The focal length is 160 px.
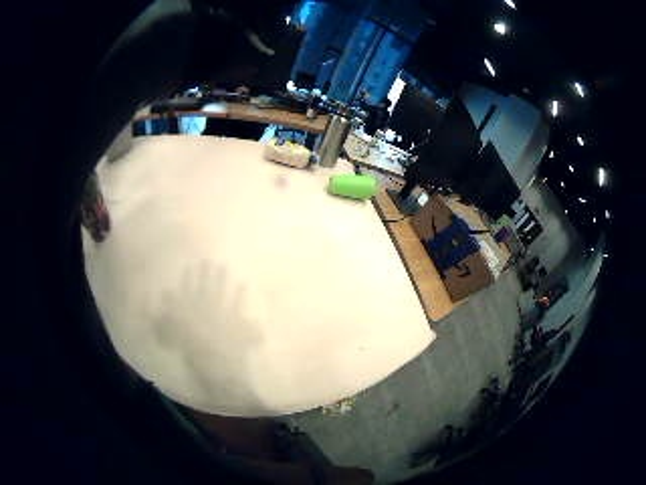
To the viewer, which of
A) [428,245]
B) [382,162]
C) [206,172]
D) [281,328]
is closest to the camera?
[281,328]

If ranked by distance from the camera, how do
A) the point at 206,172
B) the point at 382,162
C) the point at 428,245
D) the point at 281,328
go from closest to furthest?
1. the point at 281,328
2. the point at 206,172
3. the point at 428,245
4. the point at 382,162

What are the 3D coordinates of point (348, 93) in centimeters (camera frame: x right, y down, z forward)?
(41.1, -237.3, 237.7)

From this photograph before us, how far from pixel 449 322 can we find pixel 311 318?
5.666ft

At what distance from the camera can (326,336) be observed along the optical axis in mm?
212

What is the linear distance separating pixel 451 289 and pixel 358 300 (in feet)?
1.18

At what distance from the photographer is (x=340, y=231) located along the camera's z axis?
35.7 cm

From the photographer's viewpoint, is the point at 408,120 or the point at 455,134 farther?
the point at 408,120

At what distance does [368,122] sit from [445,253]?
1.06 meters

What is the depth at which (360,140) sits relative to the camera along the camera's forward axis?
85.3cm

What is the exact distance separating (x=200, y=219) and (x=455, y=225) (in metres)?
0.65

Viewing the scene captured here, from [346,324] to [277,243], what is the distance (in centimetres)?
19.0

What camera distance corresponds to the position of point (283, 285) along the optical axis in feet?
0.79

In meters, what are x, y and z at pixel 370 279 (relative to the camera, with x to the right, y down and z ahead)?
(0.092, 0.122, 0.305)

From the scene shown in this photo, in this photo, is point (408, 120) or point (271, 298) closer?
point (271, 298)

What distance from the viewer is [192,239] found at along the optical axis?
0.22 meters

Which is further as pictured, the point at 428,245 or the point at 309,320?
the point at 428,245

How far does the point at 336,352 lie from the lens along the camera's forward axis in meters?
0.20

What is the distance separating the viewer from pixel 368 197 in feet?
1.43

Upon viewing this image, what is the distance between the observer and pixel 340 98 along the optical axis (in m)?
2.43

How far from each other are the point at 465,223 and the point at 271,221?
1.824 feet

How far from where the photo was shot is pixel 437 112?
28.00 inches

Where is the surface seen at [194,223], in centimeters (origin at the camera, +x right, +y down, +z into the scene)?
(-24.8, 0.4, 23.9)
